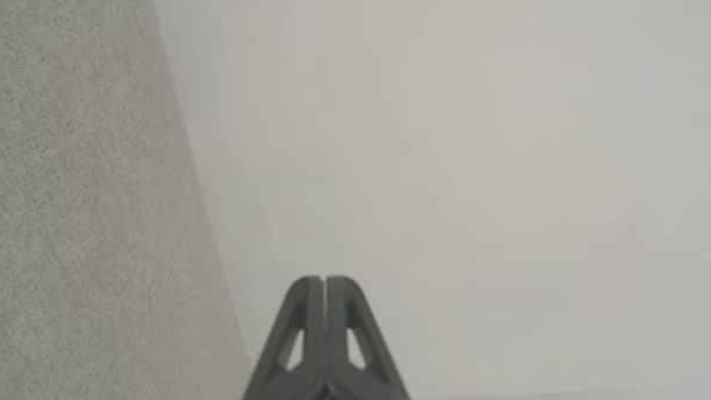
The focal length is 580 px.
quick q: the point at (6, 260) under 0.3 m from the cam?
yes

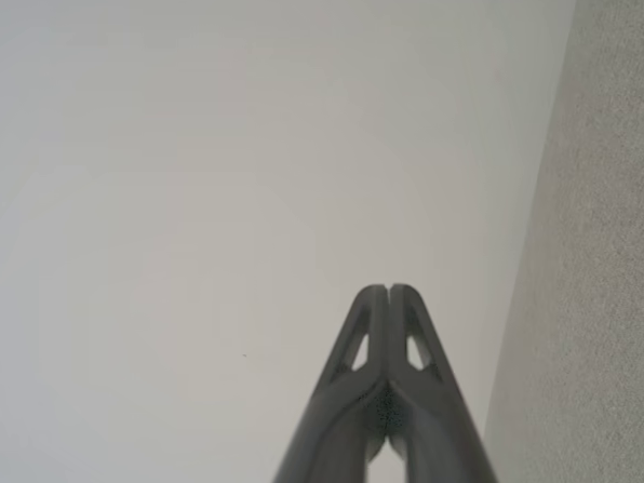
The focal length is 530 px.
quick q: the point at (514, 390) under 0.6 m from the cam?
yes

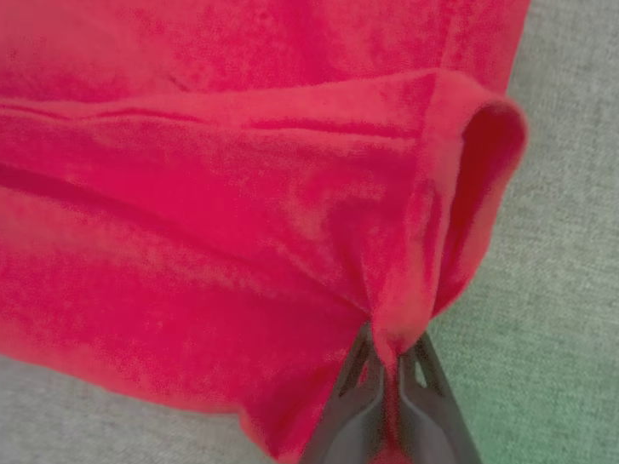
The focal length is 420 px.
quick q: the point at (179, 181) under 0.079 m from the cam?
no

